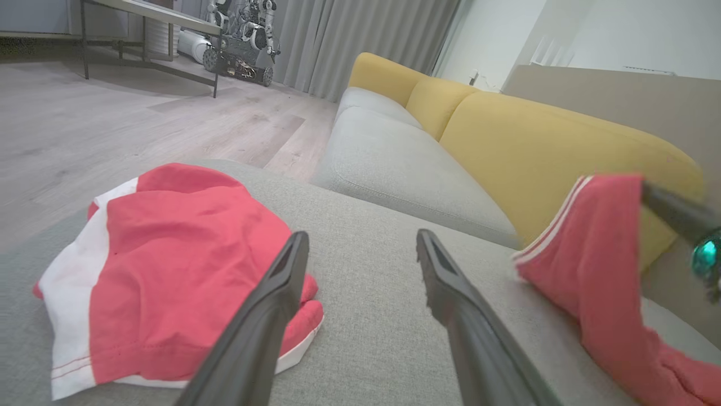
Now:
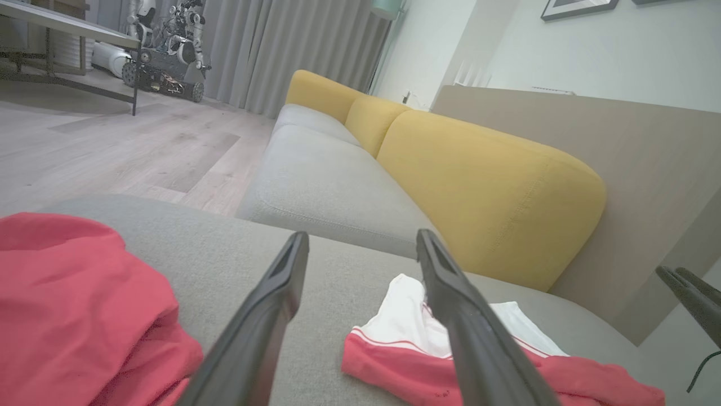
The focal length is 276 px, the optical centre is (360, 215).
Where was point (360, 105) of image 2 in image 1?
[424, 87]
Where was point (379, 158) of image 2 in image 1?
[442, 141]
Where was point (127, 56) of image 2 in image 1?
[207, 43]
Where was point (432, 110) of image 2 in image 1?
[504, 92]
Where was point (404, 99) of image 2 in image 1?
[471, 80]
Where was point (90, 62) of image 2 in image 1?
[176, 49]
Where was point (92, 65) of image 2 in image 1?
[178, 52]
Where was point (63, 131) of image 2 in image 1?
[160, 110]
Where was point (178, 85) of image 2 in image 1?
[250, 70]
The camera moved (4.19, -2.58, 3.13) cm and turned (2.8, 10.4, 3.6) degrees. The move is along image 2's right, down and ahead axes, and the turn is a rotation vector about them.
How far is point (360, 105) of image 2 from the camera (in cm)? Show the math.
Match in image 1: (424, 87)
Lens distortion: small
Corrected for the turn = (424, 87) rotated by (-2.8, -10.4, -3.6) degrees = (365, 104)
Disparity in x = 365 - 360 = 5 px, too small to triangulate
Estimated depth ≈ 234.5 cm
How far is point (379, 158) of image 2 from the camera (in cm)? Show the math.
Match in image 1: (442, 141)
Lens distortion: small
Corrected for the turn = (442, 141) rotated by (-2.8, -10.4, -3.6) degrees = (385, 154)
Disparity in x = 385 - 379 = 6 px, too small to triangulate
Estimated depth ≈ 162.1 cm
